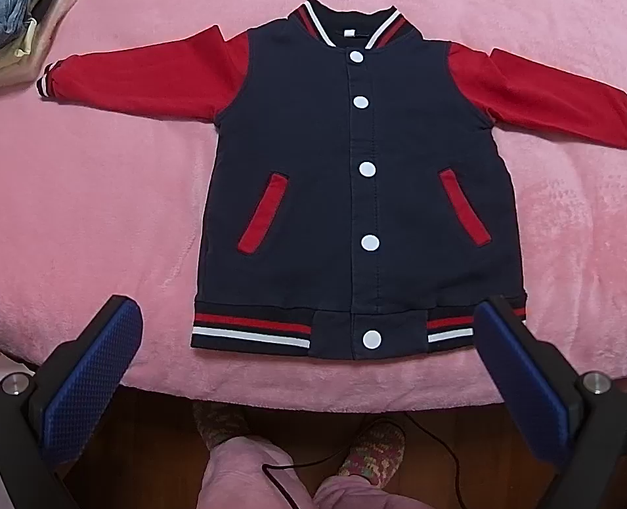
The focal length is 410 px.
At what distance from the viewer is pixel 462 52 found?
516 millimetres

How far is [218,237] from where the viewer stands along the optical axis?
45.2 centimetres

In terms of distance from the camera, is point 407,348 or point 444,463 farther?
point 444,463

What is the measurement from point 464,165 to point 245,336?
33.2cm

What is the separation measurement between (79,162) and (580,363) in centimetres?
69.4

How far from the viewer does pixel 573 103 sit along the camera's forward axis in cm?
48.6

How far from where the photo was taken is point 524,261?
43.3 cm

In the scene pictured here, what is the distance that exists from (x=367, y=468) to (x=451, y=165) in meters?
0.75

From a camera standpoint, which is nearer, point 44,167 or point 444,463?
point 44,167

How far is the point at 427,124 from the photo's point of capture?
0.49 metres

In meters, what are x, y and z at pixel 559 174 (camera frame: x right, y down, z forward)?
(0.329, -0.094, 0.460)

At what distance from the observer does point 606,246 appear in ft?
1.41

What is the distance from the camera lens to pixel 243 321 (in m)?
0.42

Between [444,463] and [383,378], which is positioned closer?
[383,378]

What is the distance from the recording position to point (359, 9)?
0.55m

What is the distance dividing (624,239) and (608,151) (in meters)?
0.14

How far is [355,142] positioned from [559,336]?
350 mm

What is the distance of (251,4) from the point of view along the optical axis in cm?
55.5

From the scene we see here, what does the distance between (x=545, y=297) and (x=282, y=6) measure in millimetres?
571

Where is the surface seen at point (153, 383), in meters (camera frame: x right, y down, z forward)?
(-0.181, 0.155, 0.426)

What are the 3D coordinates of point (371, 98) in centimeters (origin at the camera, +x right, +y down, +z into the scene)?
(7.8, -20.6, 50.3)
